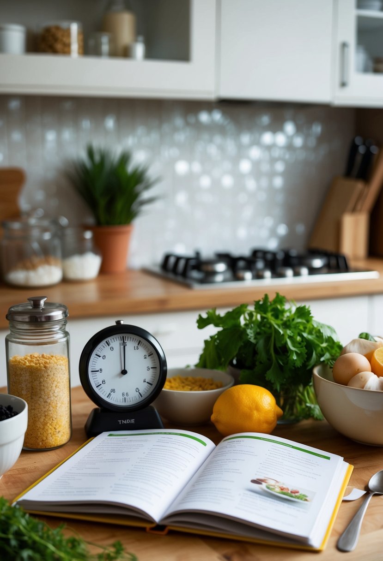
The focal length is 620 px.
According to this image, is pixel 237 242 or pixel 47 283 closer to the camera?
pixel 47 283

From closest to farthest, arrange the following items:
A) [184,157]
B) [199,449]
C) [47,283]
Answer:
[199,449], [47,283], [184,157]

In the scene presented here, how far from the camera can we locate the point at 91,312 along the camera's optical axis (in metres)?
2.03

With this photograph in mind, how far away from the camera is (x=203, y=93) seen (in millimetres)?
2334

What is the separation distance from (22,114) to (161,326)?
1046 millimetres

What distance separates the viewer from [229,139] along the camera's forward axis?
286 cm

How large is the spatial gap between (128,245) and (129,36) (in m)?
0.82

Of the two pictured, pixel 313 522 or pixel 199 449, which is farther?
pixel 199 449

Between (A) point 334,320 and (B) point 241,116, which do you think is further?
(B) point 241,116

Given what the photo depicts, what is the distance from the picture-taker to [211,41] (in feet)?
7.61

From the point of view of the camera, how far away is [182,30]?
7.68ft

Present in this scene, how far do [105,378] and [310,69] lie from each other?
1.89 meters

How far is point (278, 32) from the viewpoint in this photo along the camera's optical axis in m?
2.42

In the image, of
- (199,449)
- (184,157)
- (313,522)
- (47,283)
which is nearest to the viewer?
(313,522)

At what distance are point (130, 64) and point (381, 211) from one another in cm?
147

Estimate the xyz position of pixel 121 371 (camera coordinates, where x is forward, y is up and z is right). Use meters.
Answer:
(1.03, -0.15, -0.12)

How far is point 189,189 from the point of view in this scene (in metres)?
2.82

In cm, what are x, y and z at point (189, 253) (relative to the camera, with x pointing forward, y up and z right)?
(288, 12, -1)

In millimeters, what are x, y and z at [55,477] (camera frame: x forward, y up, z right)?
(871, -279, -193)

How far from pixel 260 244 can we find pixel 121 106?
0.94 meters

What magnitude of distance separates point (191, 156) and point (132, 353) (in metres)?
1.90

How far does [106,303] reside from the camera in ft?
6.73

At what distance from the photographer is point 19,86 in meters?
2.09
